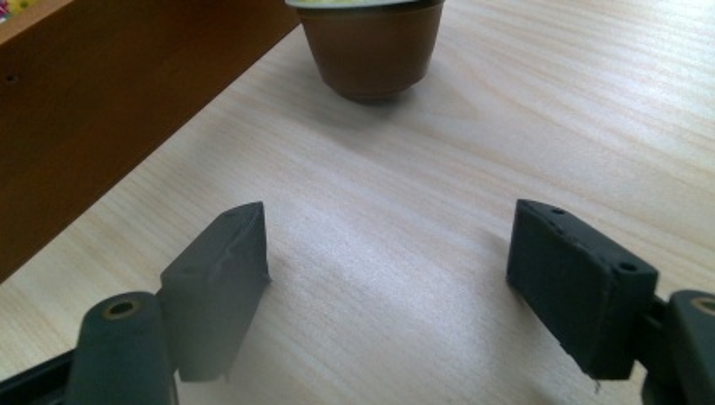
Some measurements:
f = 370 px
What's the range from the camera to pixel (673, 216)?
A) 112 mm B) 241 mm C) 164 mm
A) 112 mm
the depth at the box wall at (118, 108)?
A) 110 mm B) 64 mm C) 37 mm D) 190 mm
A) 110 mm
Need depth of pixel (127, 161) from the camera.
A) 122 mm B) 56 mm C) 83 mm
A) 122 mm
If you measured straight from the box wall at (118, 108) to pixel (37, 237) with a ruler, what would you get?
A) 29 mm B) 46 mm
B) 46 mm
If you measured straight from pixel (516, 280) to the brown cup at (371, 51) with a ruler, what would you get?
A) 130 mm B) 76 mm
B) 76 mm
What's the camera's distance to the brown cup at (371, 51)?
A) 177 mm B) 107 mm C) 39 mm D) 65 mm
B) 107 mm
